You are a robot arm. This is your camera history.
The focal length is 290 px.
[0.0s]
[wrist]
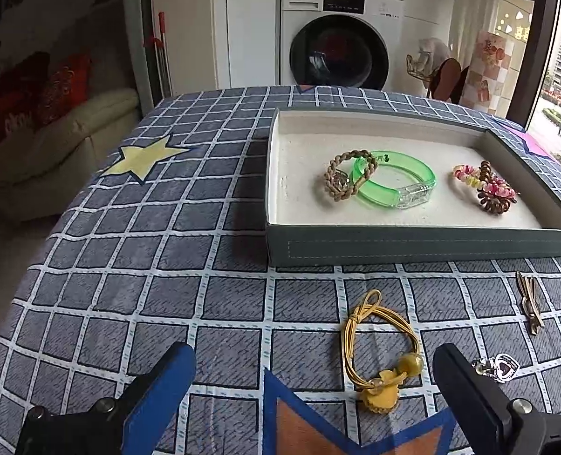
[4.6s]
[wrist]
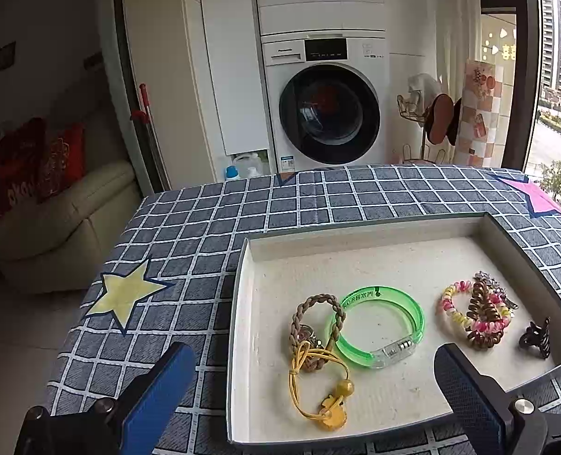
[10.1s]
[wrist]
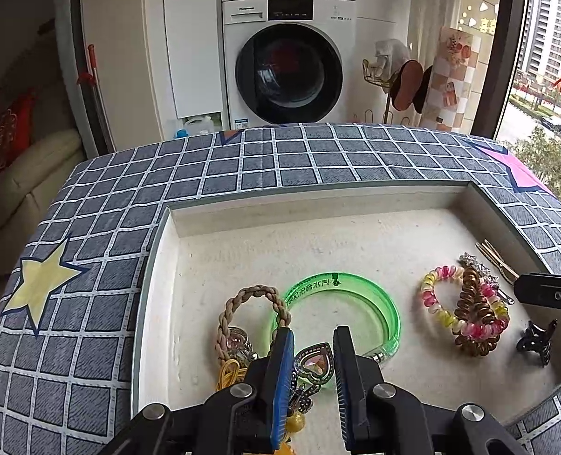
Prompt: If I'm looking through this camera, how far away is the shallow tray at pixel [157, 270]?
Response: 0.184 m.

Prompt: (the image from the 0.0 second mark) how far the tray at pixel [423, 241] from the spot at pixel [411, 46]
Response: 1.488 m.

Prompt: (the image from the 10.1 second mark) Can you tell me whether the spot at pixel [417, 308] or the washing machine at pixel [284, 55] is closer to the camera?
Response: The spot at pixel [417, 308].

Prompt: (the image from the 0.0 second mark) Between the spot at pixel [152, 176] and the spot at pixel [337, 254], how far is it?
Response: 0.220 m.

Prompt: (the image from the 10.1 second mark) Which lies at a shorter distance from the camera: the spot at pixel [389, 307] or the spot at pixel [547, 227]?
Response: The spot at pixel [389, 307].

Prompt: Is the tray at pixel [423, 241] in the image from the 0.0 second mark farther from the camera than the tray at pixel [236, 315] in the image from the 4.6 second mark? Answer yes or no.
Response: No.

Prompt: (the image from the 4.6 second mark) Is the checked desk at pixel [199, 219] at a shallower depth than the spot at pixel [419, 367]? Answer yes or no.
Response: No.

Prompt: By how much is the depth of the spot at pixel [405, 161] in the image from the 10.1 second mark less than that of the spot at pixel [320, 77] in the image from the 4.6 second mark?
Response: 0.824 m.

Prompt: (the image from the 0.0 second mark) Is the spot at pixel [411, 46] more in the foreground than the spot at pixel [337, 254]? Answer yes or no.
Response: No.

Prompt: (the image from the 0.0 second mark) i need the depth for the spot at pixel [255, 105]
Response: 0.431 m.

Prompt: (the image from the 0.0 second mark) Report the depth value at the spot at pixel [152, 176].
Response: 0.287 m.

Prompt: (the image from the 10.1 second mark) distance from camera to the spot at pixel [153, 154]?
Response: 0.389 m.

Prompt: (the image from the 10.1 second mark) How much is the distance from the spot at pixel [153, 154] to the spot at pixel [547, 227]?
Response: 0.540 m.

